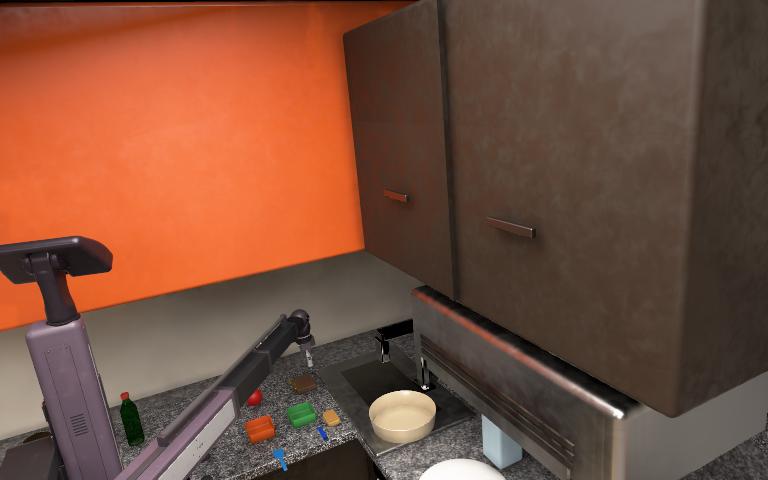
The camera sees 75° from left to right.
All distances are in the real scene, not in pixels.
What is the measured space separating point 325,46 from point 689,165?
1.244 metres

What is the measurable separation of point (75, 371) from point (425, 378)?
136.2 centimetres

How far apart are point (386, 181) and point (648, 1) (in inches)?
37.01

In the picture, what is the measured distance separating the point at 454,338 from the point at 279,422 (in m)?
0.983

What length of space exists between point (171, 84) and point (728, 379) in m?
1.508

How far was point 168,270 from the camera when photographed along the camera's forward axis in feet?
5.117

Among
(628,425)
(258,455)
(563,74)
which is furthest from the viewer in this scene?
(258,455)

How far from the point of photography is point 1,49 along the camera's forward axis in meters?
1.274

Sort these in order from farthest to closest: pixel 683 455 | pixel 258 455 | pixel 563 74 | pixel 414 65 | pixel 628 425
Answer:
pixel 258 455 > pixel 414 65 > pixel 683 455 > pixel 628 425 > pixel 563 74

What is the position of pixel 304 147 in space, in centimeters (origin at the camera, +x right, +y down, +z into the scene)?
(-26.5, -30.8, 166.9)

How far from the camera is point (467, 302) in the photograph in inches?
49.56

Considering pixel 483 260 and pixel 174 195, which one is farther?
pixel 174 195

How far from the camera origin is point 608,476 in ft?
3.294

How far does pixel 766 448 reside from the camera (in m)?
1.279

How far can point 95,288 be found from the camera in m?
1.480

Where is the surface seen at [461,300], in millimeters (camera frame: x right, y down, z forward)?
(198, 155, 1283)

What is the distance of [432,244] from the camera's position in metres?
1.362

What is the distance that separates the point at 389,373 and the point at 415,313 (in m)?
0.749

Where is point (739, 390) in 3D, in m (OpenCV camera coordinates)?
(0.788, 0.334, 1.112)

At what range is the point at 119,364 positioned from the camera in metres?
2.254

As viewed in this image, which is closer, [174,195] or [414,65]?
[414,65]

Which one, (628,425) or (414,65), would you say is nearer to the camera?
(628,425)

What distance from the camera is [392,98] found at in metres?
1.402
